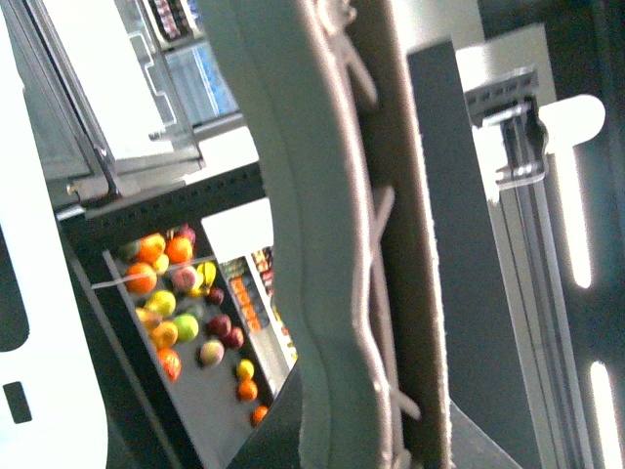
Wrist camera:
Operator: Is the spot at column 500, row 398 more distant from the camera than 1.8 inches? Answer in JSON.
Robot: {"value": true}
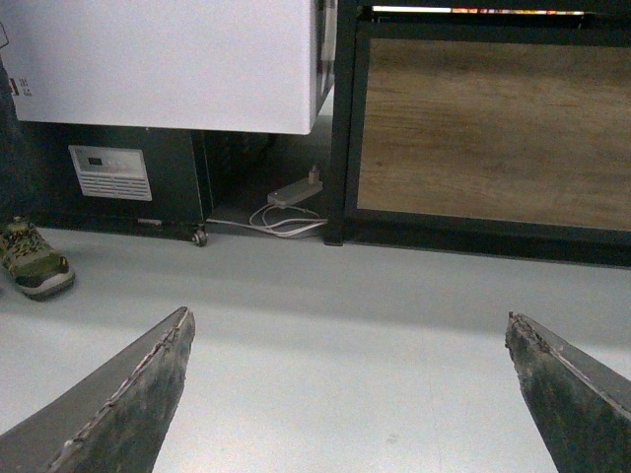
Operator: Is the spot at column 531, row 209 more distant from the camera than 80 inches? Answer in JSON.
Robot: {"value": false}
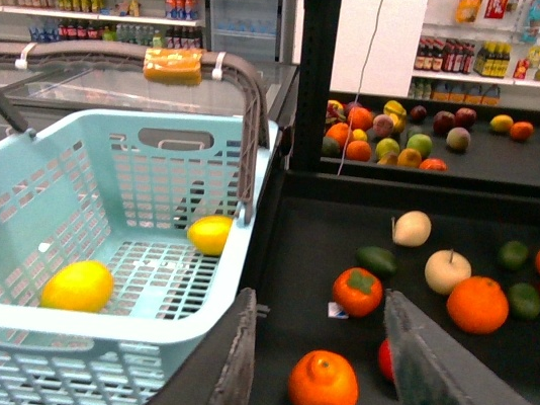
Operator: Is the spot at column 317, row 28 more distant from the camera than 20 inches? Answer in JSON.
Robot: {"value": true}
